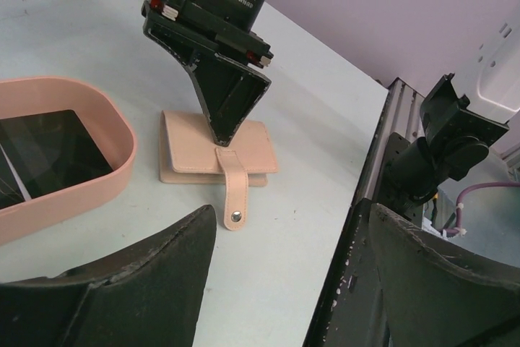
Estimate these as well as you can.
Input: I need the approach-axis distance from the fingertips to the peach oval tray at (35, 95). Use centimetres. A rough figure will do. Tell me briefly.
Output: About 11 centimetres, forward only.
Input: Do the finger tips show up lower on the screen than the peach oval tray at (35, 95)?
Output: Yes.
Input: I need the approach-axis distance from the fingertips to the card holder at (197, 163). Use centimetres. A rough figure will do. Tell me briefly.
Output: About 10 centimetres, forward only.
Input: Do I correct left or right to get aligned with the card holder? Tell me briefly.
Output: left
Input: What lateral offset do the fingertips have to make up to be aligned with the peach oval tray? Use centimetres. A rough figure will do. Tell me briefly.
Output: 19 centimetres to the left or so.
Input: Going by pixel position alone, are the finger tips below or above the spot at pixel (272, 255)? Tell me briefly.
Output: The finger tips appear above the spot at pixel (272, 255) in the picture.
